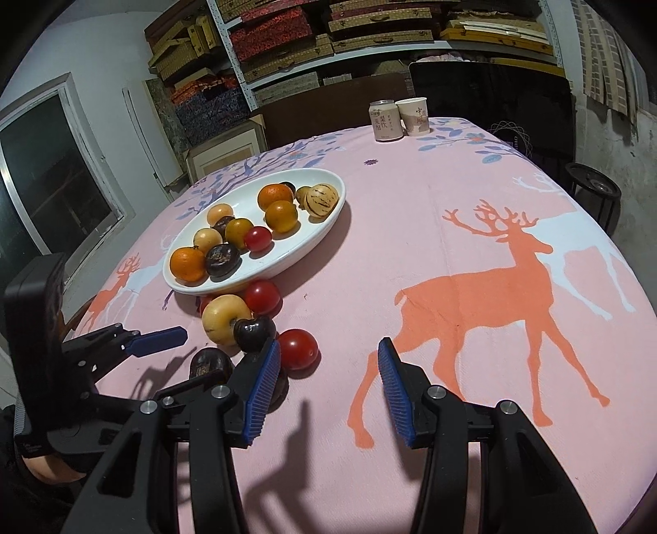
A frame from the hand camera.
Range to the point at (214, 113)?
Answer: 129.0 centimetres
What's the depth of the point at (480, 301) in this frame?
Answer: 16.5 centimetres
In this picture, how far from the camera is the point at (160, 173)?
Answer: 129.2 centimetres
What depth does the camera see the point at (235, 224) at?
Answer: 27.7 centimetres
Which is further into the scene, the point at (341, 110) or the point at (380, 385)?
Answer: the point at (341, 110)
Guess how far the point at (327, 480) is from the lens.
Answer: 11.0 centimetres
